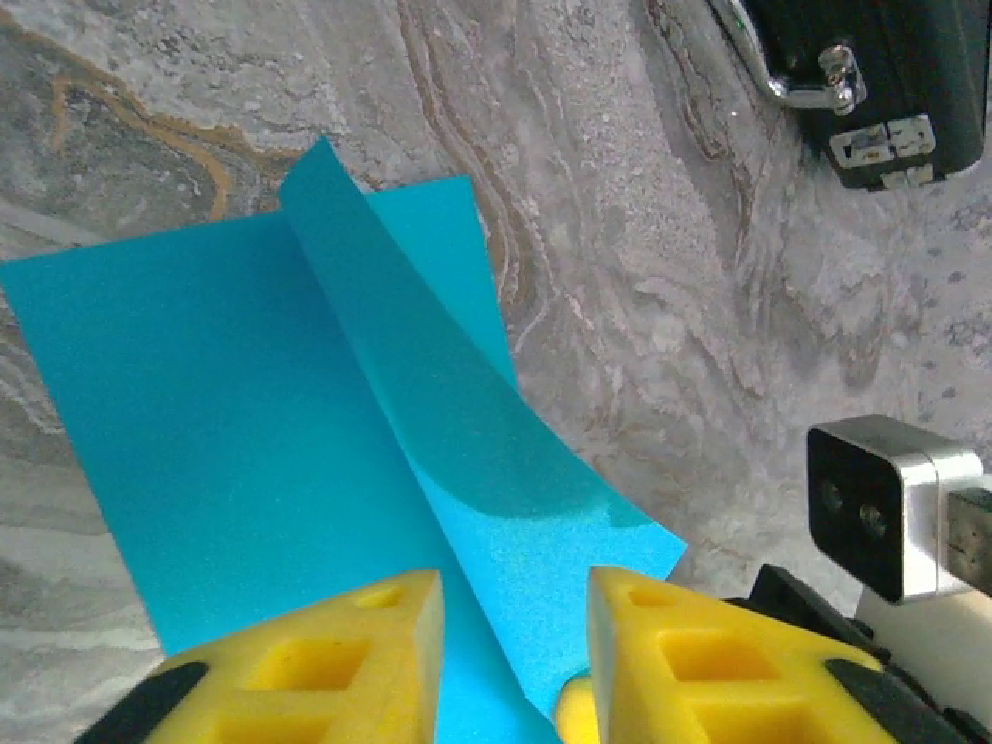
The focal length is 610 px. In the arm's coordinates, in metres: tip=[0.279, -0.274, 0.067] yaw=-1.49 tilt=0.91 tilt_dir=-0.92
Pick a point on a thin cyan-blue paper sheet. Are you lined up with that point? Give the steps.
Thin cyan-blue paper sheet: pixel (295, 414)
Where the gripper would land if it went straight down: (339, 541)
Error right in the image ≈ -0.010 m
Error up in the image ≈ 0.027 m
Image right, in the arm's axes = (cos(yaw), sin(yaw)) = (cos(-1.49), sin(-1.49)) = (0.081, -0.997)
Image up, in the arm's axes = (-sin(yaw), cos(yaw)) = (0.997, 0.081)
Move = error right * image right + error up * image up = -0.010 * (0.081, -0.997) + 0.027 * (0.997, 0.081) = (0.026, 0.012) m
Target = tip + move = (0.279, -0.274) + (0.026, 0.012) = (0.305, -0.262) m
Length of the move = sqrt(0.026^2 + 0.012^2) = 0.029 m
Lined up (within 0.02 m)? 0.029 >= 0.02, so no
